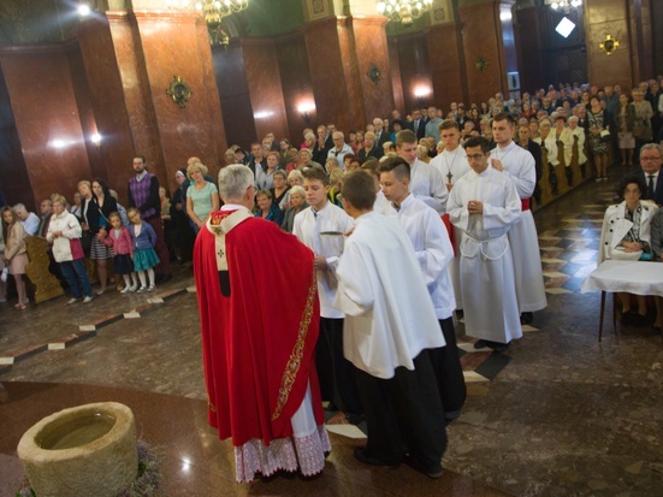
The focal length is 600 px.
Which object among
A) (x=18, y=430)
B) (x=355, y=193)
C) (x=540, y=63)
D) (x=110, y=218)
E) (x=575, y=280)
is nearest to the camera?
(x=355, y=193)

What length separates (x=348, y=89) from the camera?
14.9m

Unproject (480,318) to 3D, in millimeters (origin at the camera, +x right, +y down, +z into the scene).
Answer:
(1288, 600, 5125)

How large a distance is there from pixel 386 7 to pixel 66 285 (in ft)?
33.3

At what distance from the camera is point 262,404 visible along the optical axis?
3.36 metres

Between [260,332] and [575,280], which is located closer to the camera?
[260,332]

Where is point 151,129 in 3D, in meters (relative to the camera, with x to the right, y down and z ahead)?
(-3.31, -2.19, 10.98)

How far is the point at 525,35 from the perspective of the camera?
971 inches

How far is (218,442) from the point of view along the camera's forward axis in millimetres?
4330

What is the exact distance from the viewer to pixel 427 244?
152 inches

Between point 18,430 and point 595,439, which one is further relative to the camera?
point 18,430

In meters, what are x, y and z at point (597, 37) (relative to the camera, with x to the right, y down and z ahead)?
(7.93, -6.27, 17.33)

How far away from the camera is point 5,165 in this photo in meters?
13.1

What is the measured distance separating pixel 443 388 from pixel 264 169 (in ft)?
24.2

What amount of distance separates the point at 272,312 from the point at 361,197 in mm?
799

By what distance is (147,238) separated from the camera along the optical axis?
898cm

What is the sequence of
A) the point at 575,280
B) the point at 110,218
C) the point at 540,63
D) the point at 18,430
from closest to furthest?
the point at 18,430 < the point at 575,280 < the point at 110,218 < the point at 540,63

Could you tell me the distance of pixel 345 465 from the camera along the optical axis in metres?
3.76

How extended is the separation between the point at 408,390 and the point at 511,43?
63.2 ft

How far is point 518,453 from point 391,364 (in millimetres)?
1182

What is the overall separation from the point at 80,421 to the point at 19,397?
3.17 m

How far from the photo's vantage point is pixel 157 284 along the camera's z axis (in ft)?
30.8

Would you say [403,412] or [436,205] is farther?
[436,205]
